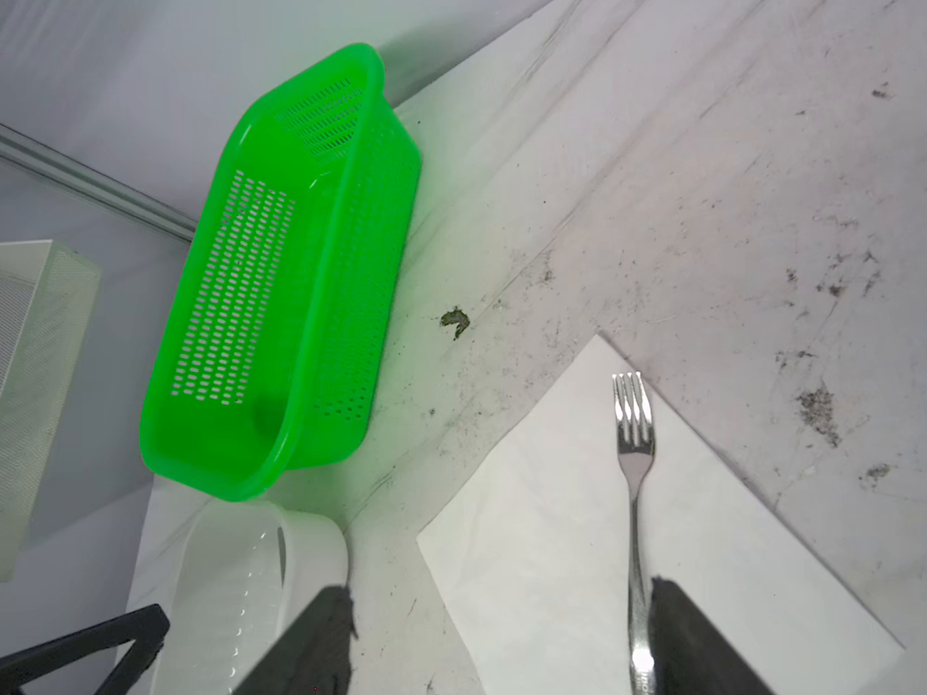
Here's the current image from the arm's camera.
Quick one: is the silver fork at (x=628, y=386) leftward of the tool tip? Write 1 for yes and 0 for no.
0
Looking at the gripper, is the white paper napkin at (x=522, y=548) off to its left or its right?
Right
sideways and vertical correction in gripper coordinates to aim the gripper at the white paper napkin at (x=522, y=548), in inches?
Right by 0.8 in, then down by 6.2 in
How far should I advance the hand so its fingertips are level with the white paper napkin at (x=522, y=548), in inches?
5.9 in
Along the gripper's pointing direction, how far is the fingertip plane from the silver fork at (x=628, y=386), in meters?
0.184 m
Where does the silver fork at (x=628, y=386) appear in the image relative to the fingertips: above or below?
Above
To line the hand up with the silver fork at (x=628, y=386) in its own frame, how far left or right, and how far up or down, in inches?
Right by 3.4 in, then down by 2.6 in
